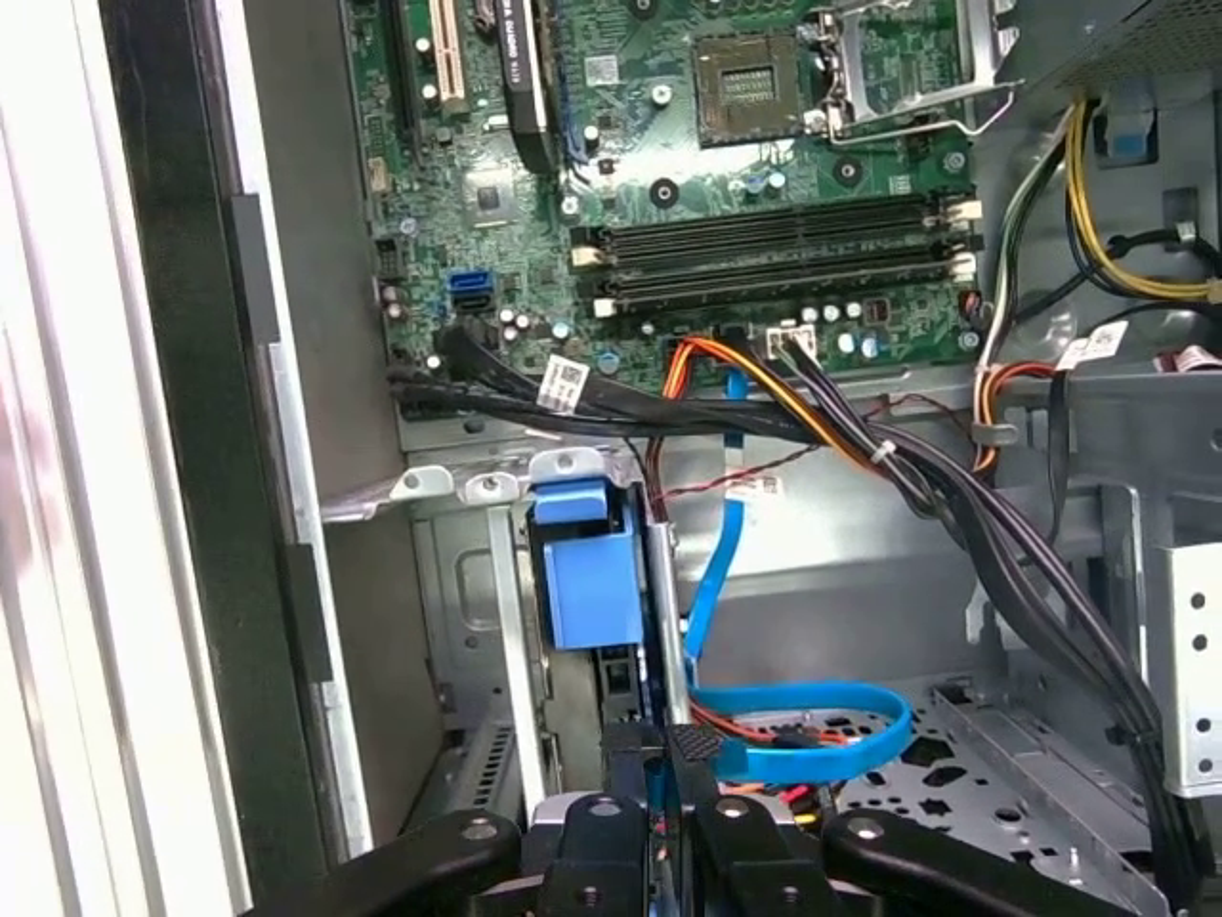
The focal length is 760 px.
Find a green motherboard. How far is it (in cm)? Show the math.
Location: (694, 172)
Endpoints: (369, 194), (969, 194)
Apparent size = 969 - 369 = 600 px
Physical size: about 24.1 cm
Distance = focal length * physical size / apparent size = 760 * 24.1 / 600 = 30.5 cm
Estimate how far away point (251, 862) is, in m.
0.169
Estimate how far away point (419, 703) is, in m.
0.298
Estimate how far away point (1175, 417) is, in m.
0.211
